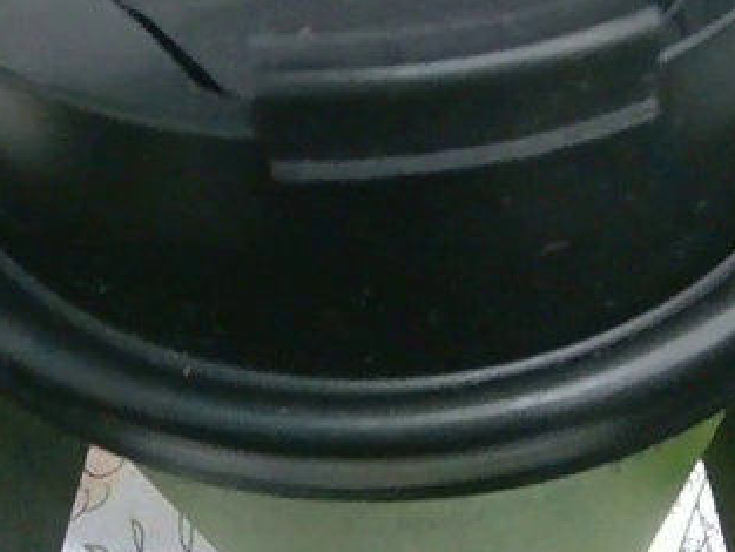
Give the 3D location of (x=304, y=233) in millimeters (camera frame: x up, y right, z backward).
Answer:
(3, -4, -64)

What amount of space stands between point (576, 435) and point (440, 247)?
1.6 cm

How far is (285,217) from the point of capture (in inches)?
2.48

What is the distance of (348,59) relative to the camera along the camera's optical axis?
0.059 metres

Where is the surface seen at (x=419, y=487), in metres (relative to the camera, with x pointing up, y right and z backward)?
(-0.014, 0.004, -0.069)

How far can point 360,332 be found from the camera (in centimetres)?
6.8

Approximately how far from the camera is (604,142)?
62mm

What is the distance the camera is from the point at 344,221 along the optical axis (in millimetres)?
63

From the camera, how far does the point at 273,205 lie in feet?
0.206

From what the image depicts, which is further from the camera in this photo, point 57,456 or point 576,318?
point 57,456

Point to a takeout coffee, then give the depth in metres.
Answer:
[362, 41], 0.060 metres

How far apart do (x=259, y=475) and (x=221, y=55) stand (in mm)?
28

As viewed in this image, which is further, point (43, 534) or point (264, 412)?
point (43, 534)

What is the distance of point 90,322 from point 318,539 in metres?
0.034

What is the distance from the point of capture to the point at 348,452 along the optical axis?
0.221 ft

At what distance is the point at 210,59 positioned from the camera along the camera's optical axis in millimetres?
62
